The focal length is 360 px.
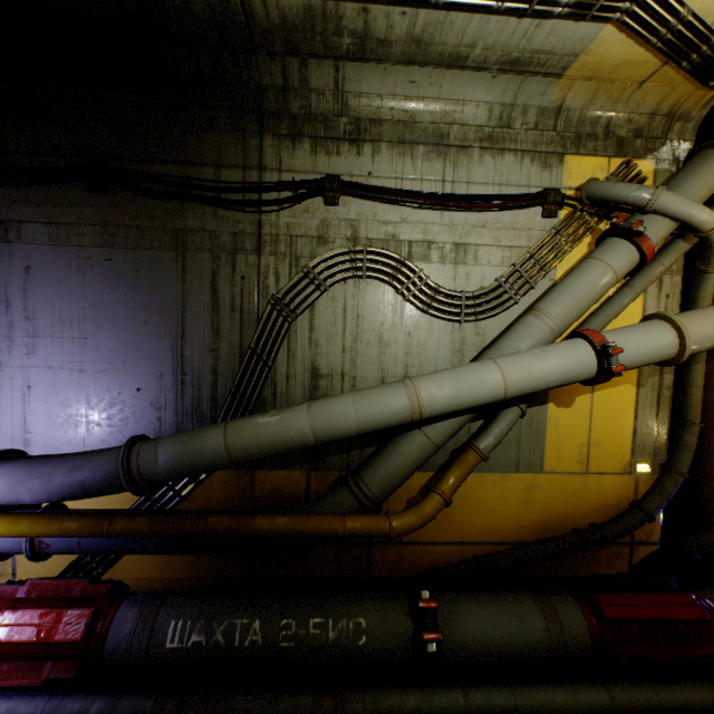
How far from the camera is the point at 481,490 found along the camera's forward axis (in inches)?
203

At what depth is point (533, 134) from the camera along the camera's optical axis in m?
4.89

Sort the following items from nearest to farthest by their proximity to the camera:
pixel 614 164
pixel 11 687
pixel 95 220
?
pixel 11 687
pixel 95 220
pixel 614 164

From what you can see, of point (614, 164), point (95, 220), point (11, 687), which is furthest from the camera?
point (614, 164)

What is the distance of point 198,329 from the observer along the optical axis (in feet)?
15.7

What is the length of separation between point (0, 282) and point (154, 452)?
3.31 metres

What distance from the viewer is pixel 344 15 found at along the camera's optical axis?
12.1ft

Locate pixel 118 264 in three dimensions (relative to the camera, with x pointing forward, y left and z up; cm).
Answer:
(469, 313, 121)

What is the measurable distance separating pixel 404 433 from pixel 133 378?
3.66 m

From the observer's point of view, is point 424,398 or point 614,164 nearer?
point 424,398

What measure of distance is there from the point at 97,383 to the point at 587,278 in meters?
6.40

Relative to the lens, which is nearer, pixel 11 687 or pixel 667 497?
pixel 11 687

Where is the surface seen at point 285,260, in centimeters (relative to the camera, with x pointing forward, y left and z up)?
(480, 97, 130)

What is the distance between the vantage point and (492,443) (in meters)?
4.38

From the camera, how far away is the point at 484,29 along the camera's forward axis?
3805 millimetres

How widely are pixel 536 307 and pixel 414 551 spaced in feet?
12.4

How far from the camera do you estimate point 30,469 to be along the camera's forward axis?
3.65 metres

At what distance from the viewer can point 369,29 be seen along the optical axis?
152 inches

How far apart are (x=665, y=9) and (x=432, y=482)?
18.7 ft

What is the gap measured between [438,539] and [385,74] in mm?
6260

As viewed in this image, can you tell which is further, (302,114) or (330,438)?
(302,114)

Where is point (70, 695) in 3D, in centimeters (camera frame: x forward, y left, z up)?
(343, 275, -326)

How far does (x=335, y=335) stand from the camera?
16.1ft
